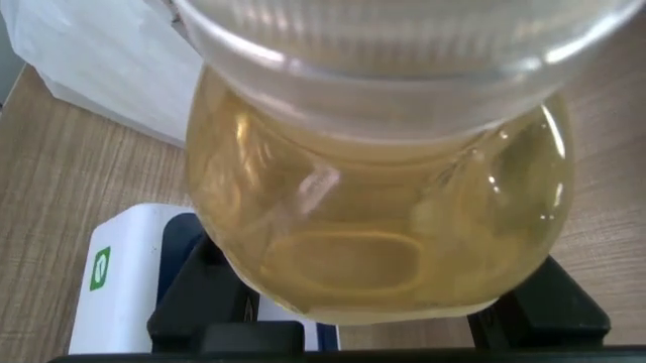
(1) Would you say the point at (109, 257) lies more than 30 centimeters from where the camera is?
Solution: No.
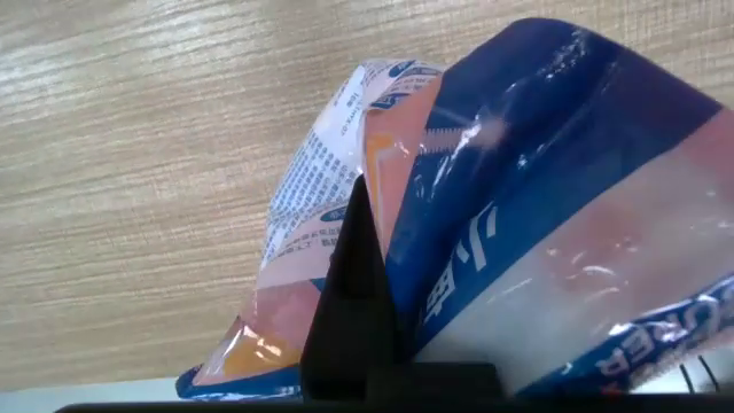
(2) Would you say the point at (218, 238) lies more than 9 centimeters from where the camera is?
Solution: Yes.
